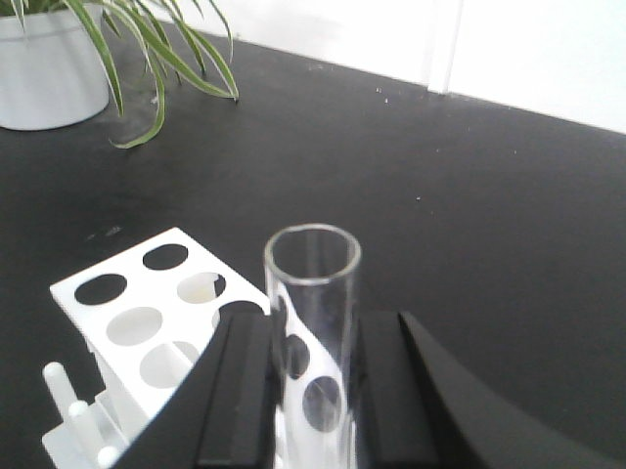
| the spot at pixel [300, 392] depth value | 100 millimetres |
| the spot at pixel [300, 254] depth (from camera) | 104 millimetres |
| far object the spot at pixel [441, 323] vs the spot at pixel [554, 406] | the spot at pixel [441, 323] |
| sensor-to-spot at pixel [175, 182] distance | 486 millimetres |
